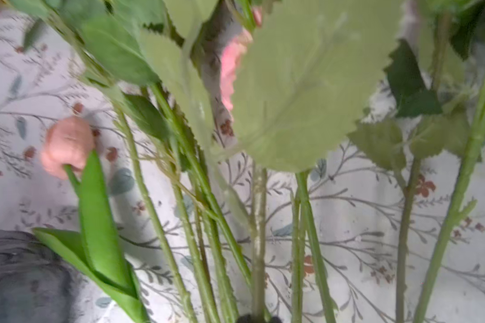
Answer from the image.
After spinning the image half a turn, is the pink bloom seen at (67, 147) on the left-hand side?
no

If I flick the pink bloom sideways toward whichever left-or-right border of the image is farthest, does it go right or left?
right

